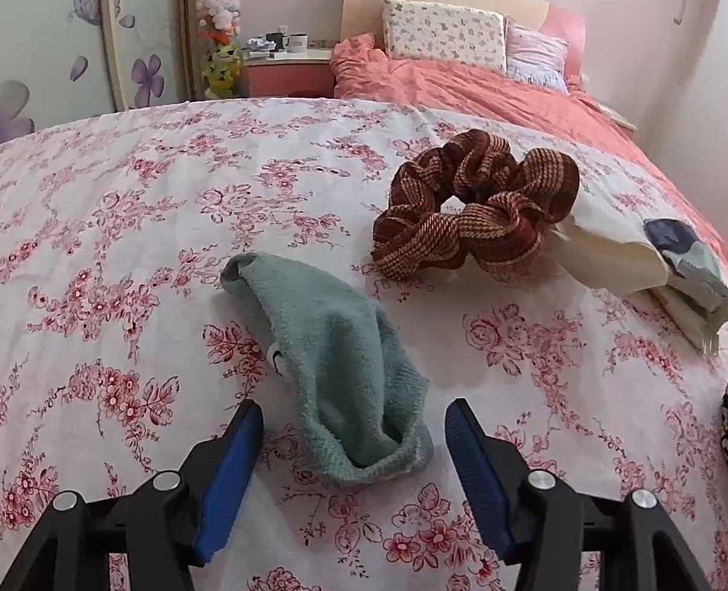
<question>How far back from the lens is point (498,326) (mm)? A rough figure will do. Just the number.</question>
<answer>163</answer>
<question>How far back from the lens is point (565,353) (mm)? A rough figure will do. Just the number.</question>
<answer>157</answer>
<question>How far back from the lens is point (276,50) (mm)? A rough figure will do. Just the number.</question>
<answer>1601</answer>
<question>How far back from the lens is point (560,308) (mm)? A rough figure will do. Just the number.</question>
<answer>176</answer>
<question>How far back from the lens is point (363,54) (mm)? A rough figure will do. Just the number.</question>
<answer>1444</answer>
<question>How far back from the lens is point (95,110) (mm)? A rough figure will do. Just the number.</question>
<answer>978</answer>
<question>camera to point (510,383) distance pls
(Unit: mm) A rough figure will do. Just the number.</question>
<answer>143</answer>
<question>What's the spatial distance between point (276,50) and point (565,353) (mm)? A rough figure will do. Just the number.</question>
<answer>2023</answer>
